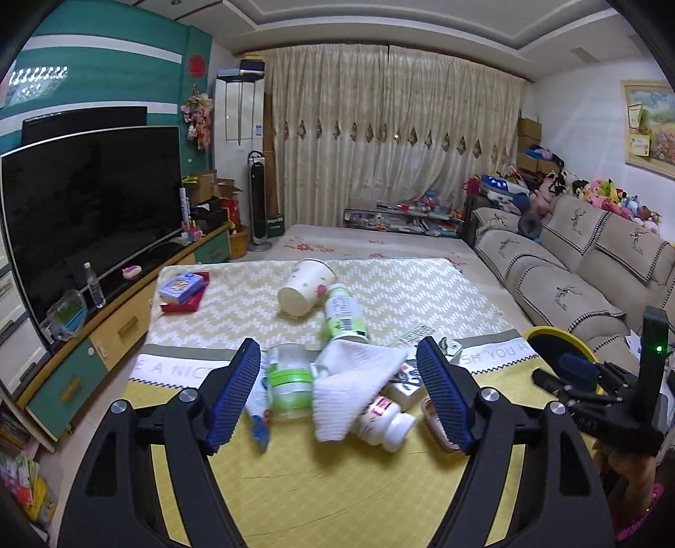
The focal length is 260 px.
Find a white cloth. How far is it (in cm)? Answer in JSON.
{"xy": [349, 379], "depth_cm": 22.5}
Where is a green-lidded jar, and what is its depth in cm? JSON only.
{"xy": [289, 389], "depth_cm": 22.3}
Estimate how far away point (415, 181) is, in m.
2.68
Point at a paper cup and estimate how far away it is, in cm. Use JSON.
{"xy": [305, 287], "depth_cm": 37.7}
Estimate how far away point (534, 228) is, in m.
1.75
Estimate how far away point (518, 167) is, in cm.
209.8
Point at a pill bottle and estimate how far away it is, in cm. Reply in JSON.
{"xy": [386, 421], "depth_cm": 19.6}
